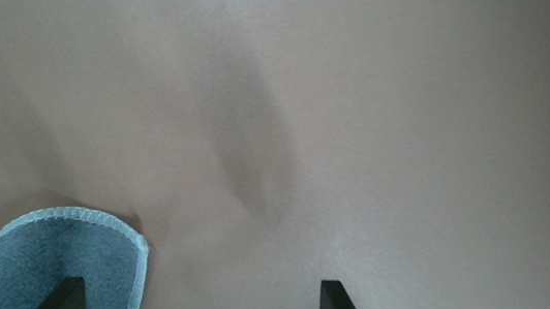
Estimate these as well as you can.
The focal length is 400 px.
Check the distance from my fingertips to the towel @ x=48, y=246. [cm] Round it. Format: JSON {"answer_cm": 8}
